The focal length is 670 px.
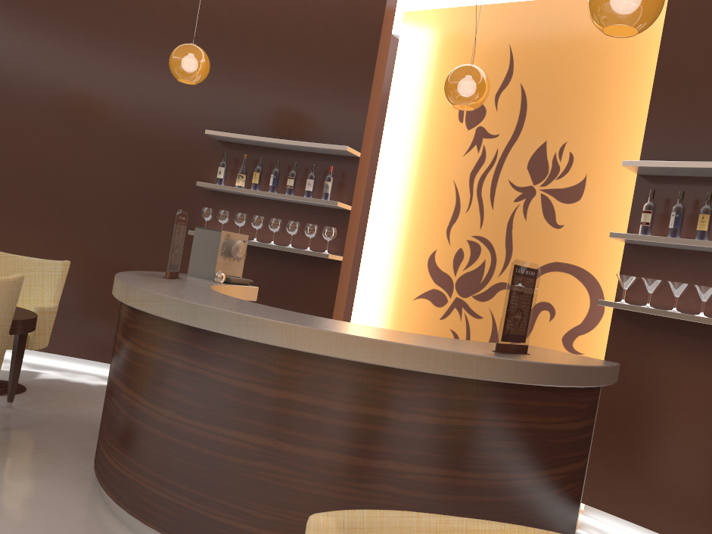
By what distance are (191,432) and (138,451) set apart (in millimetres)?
366

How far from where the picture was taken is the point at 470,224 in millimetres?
5768

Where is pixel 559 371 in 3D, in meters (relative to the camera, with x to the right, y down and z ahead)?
(0.88, 0.45, 2.87)

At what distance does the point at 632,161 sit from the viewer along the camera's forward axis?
406 centimetres

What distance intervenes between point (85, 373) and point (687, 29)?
5.42m

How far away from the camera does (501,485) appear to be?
2.83 metres

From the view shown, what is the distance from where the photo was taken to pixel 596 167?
5.19m

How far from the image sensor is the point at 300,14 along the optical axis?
5.82 m

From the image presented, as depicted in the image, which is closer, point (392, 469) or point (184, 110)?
point (392, 469)

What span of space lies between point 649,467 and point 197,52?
4.15 metres

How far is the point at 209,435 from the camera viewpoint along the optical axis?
2.81 m

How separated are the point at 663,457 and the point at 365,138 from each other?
10.7 ft

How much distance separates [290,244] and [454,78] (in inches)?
80.0

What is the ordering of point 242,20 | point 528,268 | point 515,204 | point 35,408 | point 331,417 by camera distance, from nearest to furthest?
point 331,417, point 528,268, point 35,408, point 515,204, point 242,20

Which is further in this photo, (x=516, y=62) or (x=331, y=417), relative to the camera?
(x=516, y=62)

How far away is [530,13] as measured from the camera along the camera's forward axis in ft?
18.5

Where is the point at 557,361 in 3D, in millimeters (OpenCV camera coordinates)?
(886, 418, 2935)

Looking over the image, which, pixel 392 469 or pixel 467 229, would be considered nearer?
pixel 392 469

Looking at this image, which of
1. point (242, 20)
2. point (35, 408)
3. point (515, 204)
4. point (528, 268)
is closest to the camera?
point (528, 268)

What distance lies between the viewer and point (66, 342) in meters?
6.11

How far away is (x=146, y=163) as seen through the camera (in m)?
6.07

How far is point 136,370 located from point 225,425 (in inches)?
24.6

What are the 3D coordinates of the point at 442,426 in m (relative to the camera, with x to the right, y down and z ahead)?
(0.35, 0.65, 2.71)
